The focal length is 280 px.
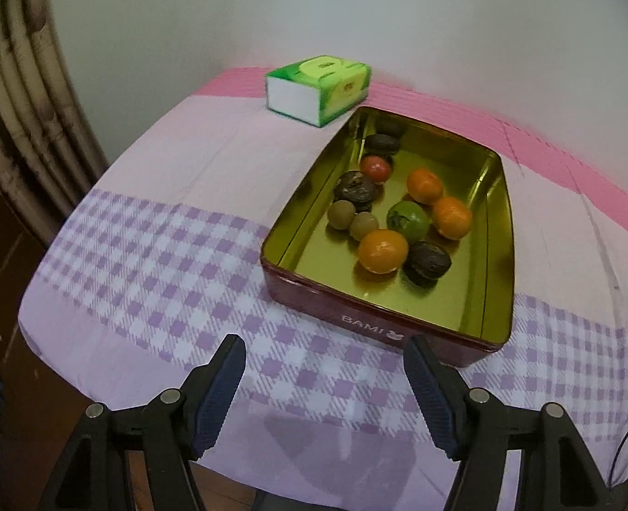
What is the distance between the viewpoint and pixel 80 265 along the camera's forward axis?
0.223 m

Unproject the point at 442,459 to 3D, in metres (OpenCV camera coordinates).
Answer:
(0.087, 0.139, 0.142)

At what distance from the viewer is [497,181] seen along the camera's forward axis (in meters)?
0.253

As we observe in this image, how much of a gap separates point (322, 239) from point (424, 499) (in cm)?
22.0

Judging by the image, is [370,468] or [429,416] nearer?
[429,416]

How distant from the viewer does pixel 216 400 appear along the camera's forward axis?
0.259 feet

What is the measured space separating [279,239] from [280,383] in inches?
3.94

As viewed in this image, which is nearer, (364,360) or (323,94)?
(364,360)

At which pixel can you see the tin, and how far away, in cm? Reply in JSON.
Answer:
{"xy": [501, 247], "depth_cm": 20.7}

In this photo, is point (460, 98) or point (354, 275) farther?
point (460, 98)

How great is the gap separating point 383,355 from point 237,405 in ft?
0.352

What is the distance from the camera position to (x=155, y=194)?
0.898 feet

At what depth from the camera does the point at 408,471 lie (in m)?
0.140

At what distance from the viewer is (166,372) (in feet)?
0.572

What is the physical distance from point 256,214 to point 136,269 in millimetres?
124

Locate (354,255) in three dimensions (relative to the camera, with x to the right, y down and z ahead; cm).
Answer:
(3.3, 0.0, 23.3)

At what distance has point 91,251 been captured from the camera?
23.3cm

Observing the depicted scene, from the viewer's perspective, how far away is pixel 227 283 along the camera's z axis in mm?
216
